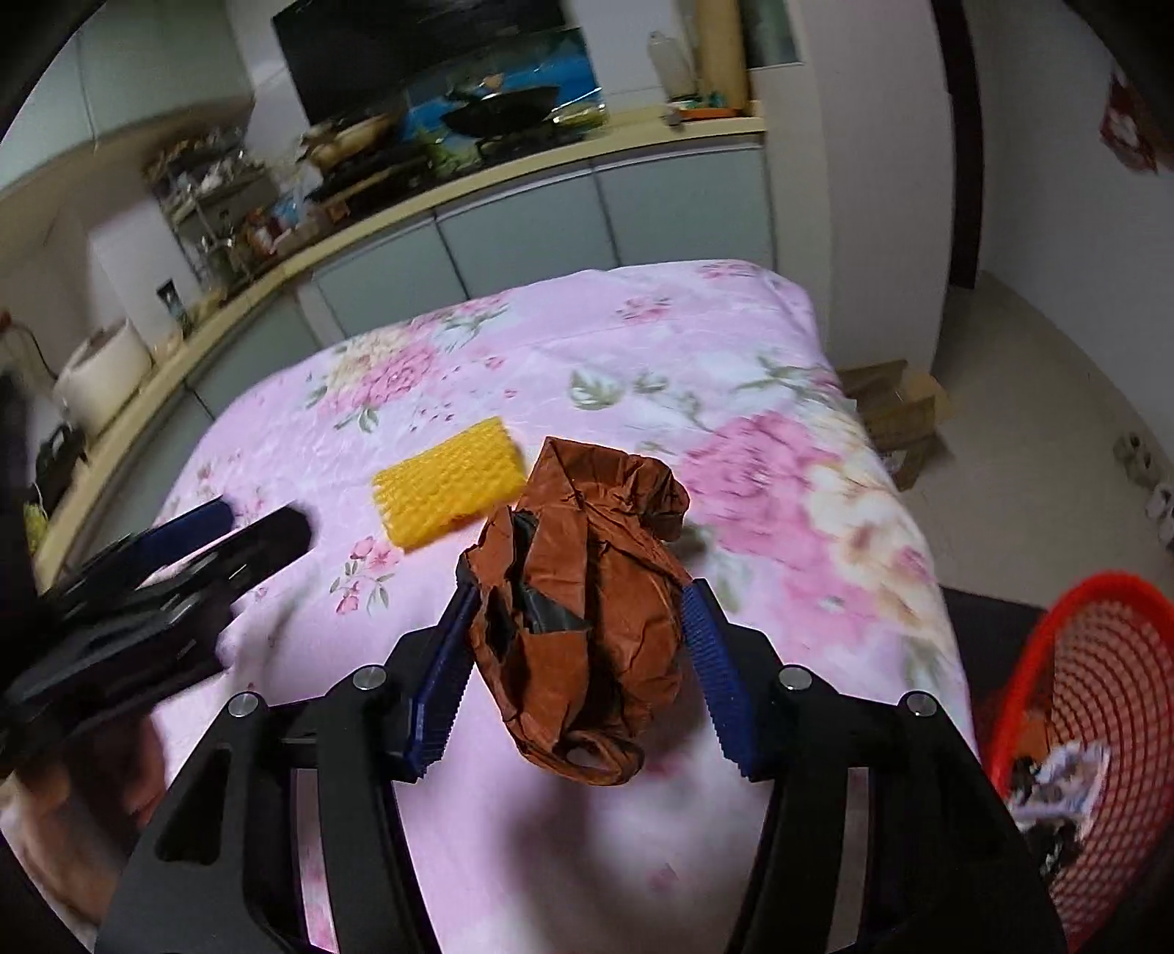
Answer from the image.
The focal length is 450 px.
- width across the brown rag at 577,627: 5 centimetres.
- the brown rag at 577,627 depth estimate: 10 centimetres.
